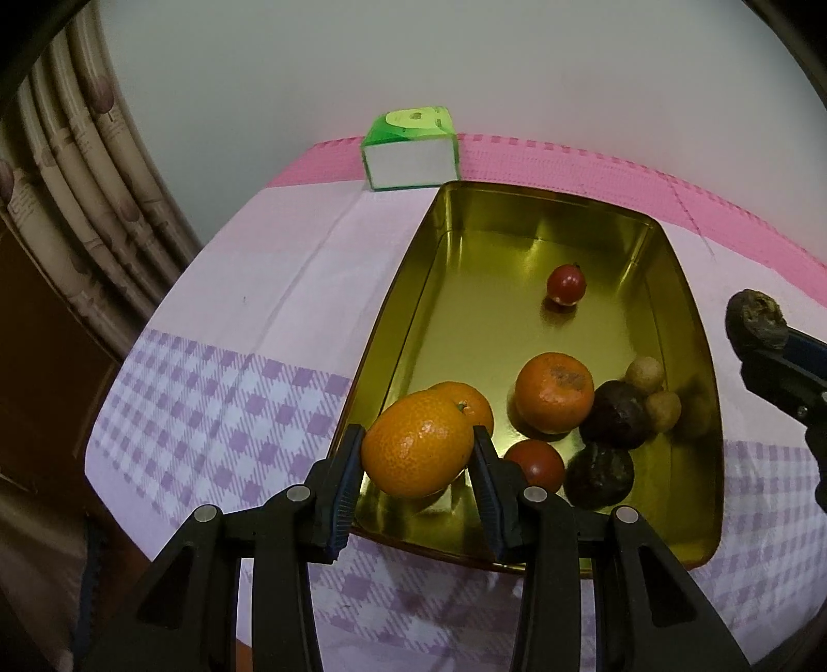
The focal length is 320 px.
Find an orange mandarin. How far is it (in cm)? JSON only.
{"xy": [416, 450], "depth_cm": 9.5}
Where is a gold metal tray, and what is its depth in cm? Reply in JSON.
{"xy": [414, 290], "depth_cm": 19.6}
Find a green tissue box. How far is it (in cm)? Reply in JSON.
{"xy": [411, 148], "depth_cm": 27.1}
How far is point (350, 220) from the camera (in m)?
0.289
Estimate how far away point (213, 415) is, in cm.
18.6
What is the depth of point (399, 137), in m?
0.264
